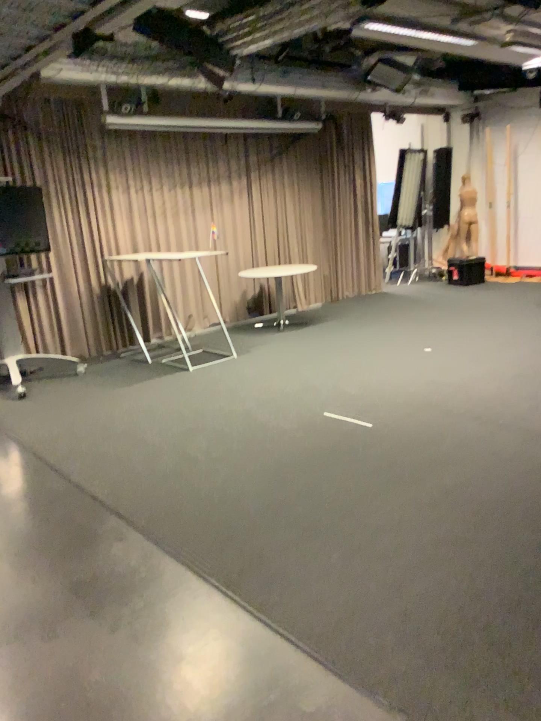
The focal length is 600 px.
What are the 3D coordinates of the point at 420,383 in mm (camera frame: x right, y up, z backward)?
(1230, -249, -4863)

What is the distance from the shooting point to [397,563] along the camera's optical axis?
250cm

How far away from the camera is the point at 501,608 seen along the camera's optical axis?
2.19m

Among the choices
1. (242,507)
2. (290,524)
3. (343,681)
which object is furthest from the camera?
(242,507)

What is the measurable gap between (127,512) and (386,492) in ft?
4.44

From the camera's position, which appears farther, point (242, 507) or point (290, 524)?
point (242, 507)

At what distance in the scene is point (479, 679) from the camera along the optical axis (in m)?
1.87

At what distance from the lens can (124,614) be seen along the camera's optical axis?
90.8 inches

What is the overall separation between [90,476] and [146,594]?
1.32m

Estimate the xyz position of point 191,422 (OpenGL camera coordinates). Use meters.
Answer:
(-0.57, -0.51, -4.38)

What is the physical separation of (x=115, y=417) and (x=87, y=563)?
1.98 m

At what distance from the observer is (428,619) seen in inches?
84.6

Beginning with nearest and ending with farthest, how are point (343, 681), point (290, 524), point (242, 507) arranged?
1. point (343, 681)
2. point (290, 524)
3. point (242, 507)

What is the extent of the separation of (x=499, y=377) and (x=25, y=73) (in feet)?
12.6

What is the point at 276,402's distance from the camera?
4699 mm

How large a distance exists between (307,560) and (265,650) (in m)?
0.55

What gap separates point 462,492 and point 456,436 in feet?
2.49

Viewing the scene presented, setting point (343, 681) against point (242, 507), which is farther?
point (242, 507)

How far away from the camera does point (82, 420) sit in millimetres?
4531

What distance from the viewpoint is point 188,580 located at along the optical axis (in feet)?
8.21

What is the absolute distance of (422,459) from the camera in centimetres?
347

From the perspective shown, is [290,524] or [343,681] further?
[290,524]

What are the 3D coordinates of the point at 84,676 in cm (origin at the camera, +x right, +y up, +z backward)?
(-62, -109, -201)
